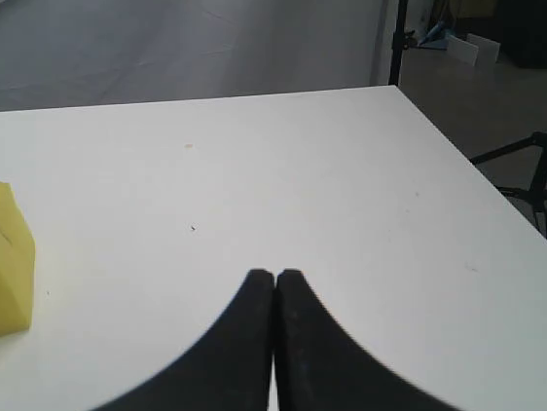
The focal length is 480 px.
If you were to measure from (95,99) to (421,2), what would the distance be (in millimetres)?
2709

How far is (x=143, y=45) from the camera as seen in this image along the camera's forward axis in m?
1.147

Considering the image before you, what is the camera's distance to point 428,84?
2600 millimetres

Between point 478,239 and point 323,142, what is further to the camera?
point 323,142

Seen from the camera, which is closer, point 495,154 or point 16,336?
point 16,336

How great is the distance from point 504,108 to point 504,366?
2304 millimetres

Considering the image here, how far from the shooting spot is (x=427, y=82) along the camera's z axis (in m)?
2.627

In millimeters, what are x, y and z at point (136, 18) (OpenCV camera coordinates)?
(-318, -433, 1111)

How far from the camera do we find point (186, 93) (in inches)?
48.37

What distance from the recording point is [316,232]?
1.422 ft

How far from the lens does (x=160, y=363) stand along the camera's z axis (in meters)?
0.320

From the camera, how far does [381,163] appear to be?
535 millimetres

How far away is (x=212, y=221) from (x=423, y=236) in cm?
19.1

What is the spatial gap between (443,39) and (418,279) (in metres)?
3.177

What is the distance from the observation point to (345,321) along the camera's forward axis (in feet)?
1.148

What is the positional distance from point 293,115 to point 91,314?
38.1cm

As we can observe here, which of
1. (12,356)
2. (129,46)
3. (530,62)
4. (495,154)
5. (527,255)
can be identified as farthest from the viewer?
(530,62)

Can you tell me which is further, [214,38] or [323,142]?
[214,38]

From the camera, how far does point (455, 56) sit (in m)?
3.002

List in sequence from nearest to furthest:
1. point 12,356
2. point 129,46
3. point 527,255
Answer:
point 12,356, point 527,255, point 129,46

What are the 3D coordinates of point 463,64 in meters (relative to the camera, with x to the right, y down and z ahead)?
(1.121, -0.830, 2.845)

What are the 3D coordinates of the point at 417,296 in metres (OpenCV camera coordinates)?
(0.110, 0.069, 0.371)

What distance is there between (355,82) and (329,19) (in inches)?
7.09
